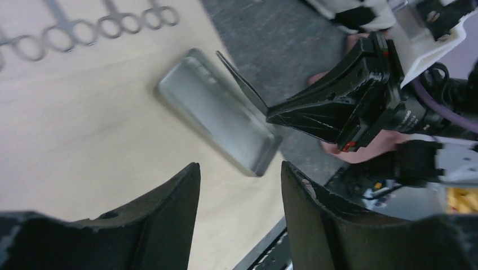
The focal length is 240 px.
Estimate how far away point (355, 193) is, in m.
0.52
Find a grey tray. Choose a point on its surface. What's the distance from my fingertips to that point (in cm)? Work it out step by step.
Where the fingertips would meet: at (239, 166), depth: about 14.9 cm
Grey tray: at (194, 88), depth: about 35.7 cm
Ahead = object depth - fingertip depth = 35.7 - 14.9 = 20.8 cm
Right of the fingertips: about -6.9 cm
Down from the fingertips: about -8.8 cm
Straight-line distance = sqrt(ahead^2 + right^2 + down^2) = sqrt(20.8^2 + (-6.9)^2 + (-8.8)^2) = 23.6 cm
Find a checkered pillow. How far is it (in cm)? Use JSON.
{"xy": [359, 16], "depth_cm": 51.2}
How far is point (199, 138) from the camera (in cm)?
35.2
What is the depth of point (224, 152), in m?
0.37
